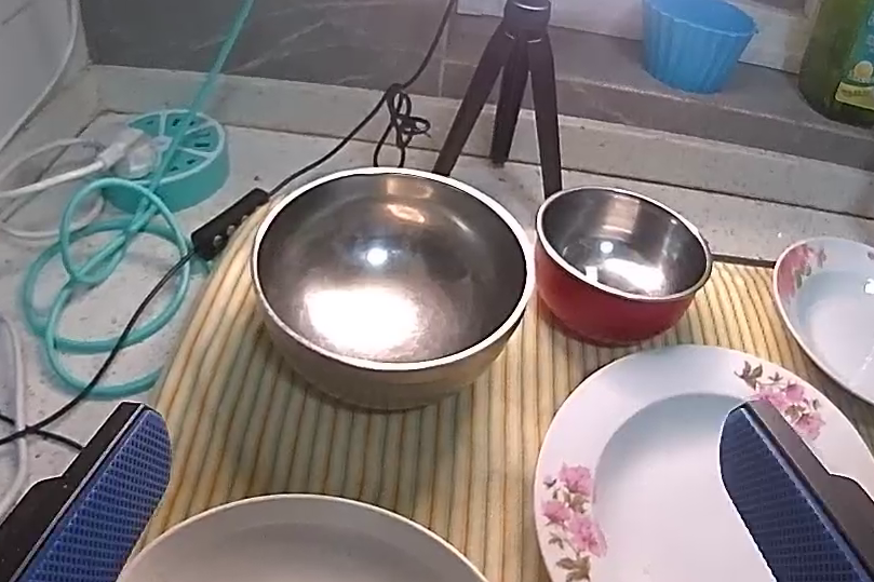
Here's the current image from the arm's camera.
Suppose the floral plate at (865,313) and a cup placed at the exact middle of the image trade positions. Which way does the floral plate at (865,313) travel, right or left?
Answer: left
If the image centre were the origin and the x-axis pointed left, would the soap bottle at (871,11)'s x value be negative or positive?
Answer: negative
